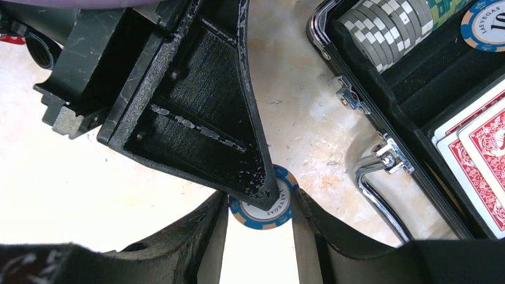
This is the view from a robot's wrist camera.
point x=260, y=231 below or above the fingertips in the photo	below
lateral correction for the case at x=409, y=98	right
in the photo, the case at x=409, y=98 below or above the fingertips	above
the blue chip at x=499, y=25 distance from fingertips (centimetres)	17
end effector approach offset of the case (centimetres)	7
